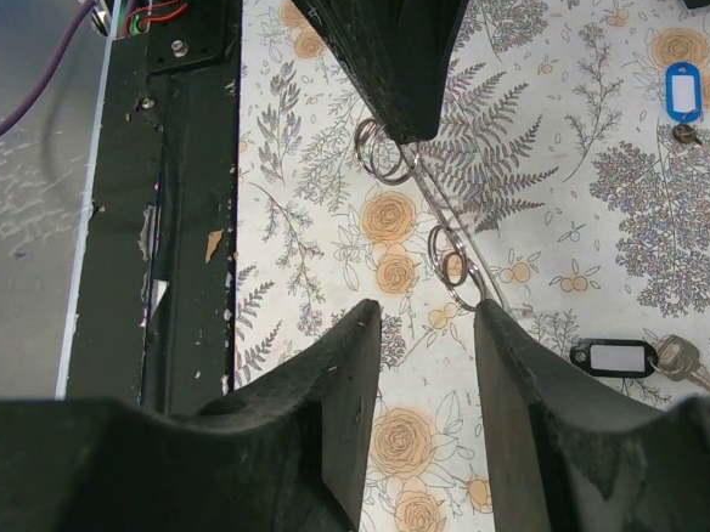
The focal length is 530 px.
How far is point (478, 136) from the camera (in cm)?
37.5
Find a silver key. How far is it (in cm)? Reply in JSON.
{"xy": [680, 367], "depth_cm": 30.1}
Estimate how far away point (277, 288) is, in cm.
36.3
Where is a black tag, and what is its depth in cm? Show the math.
Position in the image: (615, 358)
Edge pixels: (570, 356), (656, 360)
Size in pixels = √((656 − 570)² + (360 − 356)²) = 86 px
Actual size ≈ 4.8 cm
Distance from the camera = focal length × actual size ÷ size in pixels = 530 × 4.8 ÷ 86 = 29.6 cm
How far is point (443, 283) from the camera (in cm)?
34.3
